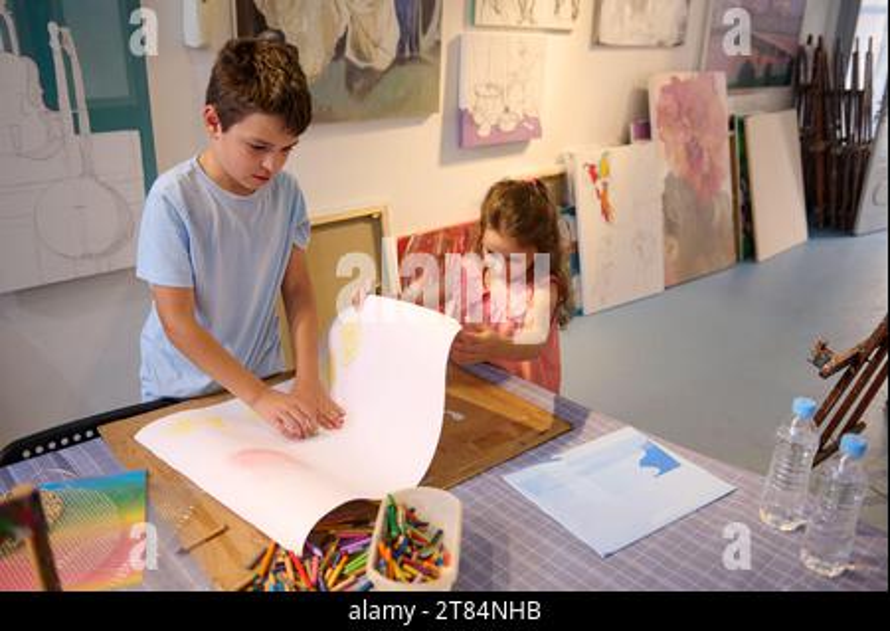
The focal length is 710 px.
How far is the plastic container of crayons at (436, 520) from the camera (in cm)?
80.6
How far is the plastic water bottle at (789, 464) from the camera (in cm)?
90.3
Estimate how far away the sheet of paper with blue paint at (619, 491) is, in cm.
97.1
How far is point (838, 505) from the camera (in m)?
0.825
